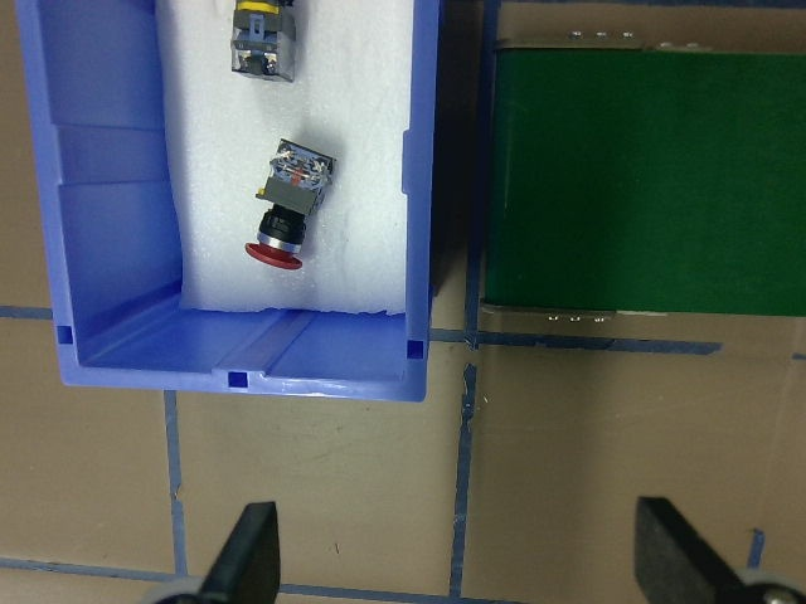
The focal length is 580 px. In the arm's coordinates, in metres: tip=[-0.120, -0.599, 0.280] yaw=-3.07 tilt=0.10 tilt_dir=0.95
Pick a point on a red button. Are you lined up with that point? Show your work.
Red button: pixel (287, 208)
Spot straight below the gripper: (450, 309)
Error right in the image ≈ -0.101 m
Error up in the image ≈ 0.078 m
Image right, in the arm's axes = (cos(yaw), sin(yaw)) = (cos(-3.07), sin(-3.07)) = (-0.997, -0.072)
Image up, in the arm's axes = (-sin(yaw), cos(yaw)) = (0.072, -0.997)
Move = error right * image right + error up * image up = -0.101 * (-0.997, -0.072) + 0.078 * (0.072, -0.997) = (0.106, -0.070) m
Target = tip + move = (-0.120, -0.599) + (0.106, -0.070) = (-0.014, -0.669) m
Distance to move = sqrt(0.106^2 + (-0.070)^2) = 0.127 m
Lined up (within 0.02 m)? 0.127 >= 0.02, so no
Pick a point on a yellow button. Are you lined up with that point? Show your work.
Yellow button: pixel (258, 38)
Spot straight below the gripper: (450, 309)
Error right in the image ≈ -0.110 m
Error up in the image ≈ 0.176 m
Image right, in the arm's axes = (cos(yaw), sin(yaw)) = (cos(-3.07), sin(-3.07)) = (-0.997, -0.072)
Image up, in the arm's axes = (-sin(yaw), cos(yaw)) = (0.072, -0.997)
Move = error right * image right + error up * image up = -0.110 * (-0.997, -0.072) + 0.176 * (0.072, -0.997) = (0.122, -0.168) m
Target = tip + move = (-0.120, -0.599) + (0.122, -0.168) = (0.002, -0.767) m
Distance to move = sqrt(0.122^2 + (-0.168)^2) = 0.208 m
Lined up (within 0.02 m)? 0.208 >= 0.02, so no
